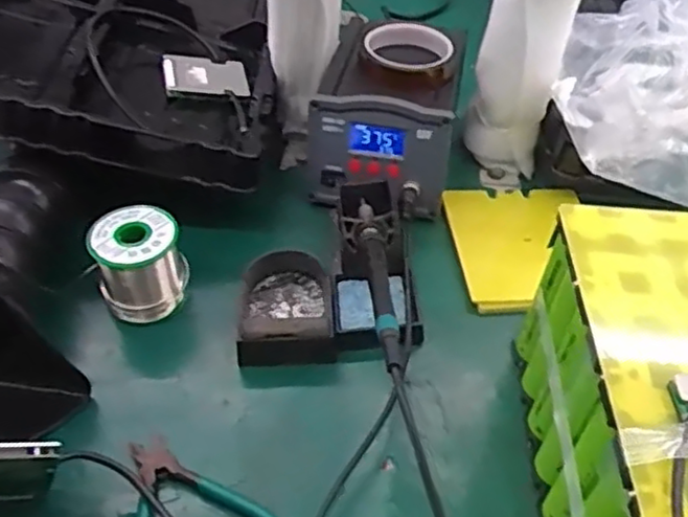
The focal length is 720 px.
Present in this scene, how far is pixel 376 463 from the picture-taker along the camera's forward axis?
49.3 centimetres

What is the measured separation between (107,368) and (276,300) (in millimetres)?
143

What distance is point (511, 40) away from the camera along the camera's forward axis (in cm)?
63.1

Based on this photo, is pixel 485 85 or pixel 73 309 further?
pixel 485 85

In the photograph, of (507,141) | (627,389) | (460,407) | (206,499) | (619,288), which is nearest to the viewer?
(627,389)

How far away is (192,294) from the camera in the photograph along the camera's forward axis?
0.617 metres

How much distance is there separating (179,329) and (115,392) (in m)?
0.075

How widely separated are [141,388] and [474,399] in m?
0.255

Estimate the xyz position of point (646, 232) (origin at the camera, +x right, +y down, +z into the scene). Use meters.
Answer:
(0.197, -0.017, 0.466)

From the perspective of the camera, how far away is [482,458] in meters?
0.507

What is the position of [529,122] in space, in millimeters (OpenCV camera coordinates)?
(178, -130, 686)

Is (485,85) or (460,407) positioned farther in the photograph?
(485,85)

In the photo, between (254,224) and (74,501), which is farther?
(254,224)

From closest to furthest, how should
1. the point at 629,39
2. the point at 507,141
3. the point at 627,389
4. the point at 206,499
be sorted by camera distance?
the point at 627,389
the point at 206,499
the point at 629,39
the point at 507,141

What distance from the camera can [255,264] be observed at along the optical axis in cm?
60.7

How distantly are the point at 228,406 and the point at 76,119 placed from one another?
0.847 feet

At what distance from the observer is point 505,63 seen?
648mm

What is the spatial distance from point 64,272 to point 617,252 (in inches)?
16.34

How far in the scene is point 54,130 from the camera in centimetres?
57.9

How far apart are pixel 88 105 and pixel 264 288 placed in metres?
0.211

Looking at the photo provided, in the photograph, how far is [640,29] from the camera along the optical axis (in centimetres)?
62.6

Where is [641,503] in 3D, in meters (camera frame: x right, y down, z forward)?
(0.139, 0.114, 0.334)

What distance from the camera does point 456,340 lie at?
580mm
